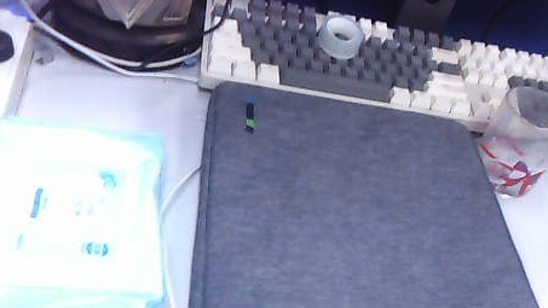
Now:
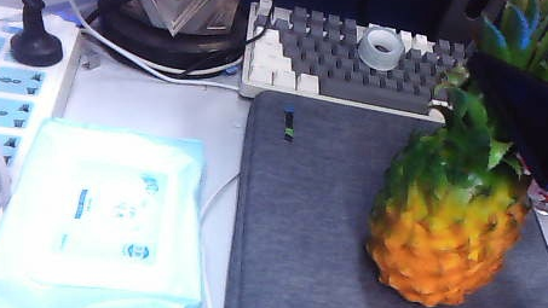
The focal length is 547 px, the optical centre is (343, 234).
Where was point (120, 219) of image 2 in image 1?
[77, 216]
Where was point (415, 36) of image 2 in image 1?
[375, 24]
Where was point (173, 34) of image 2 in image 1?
[128, 26]
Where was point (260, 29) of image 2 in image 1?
[218, 19]
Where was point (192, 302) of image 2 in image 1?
[155, 298]
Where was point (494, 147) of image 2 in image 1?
moved
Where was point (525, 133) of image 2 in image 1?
moved
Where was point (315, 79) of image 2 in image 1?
[275, 69]
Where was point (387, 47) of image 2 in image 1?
[347, 35]
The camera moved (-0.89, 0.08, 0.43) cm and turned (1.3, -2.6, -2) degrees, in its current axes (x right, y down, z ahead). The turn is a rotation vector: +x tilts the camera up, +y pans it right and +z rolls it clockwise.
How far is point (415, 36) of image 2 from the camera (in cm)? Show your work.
Match in image 1: (375, 24)
Lens distortion: small
Corrected for the turn = (375, 24) rotated by (-1.3, 2.6, 2) degrees = (407, 39)
Disparity in x = 407 - 415 = -8 px, too small to triangulate
Depth by eye ≈ 63.6 cm
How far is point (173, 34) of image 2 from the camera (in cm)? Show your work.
Match in image 1: (128, 26)
Lens distortion: small
Corrected for the turn = (128, 26) rotated by (-1.3, 2.6, 2) degrees = (165, 37)
Disparity in x = 165 - 173 = -8 px, too small to triangulate
Depth by eye ≈ 54.4 cm
